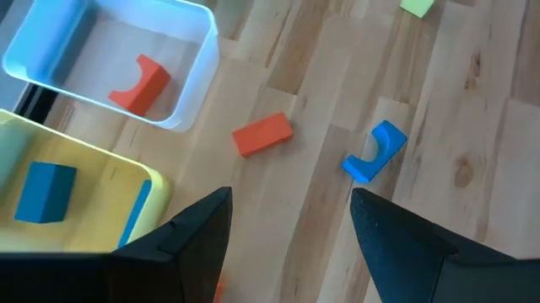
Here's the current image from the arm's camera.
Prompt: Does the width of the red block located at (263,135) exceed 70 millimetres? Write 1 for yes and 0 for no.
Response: 0

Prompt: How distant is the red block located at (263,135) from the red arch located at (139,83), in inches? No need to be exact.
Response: roughly 6 inches

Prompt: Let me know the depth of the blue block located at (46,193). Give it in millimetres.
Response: roughly 275 millimetres

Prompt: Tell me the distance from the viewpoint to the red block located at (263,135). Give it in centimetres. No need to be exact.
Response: roughly 29 centimetres

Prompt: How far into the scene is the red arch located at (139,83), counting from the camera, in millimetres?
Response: roughly 290 millimetres

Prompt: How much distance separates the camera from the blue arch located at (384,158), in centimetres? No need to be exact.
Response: roughly 27 centimetres

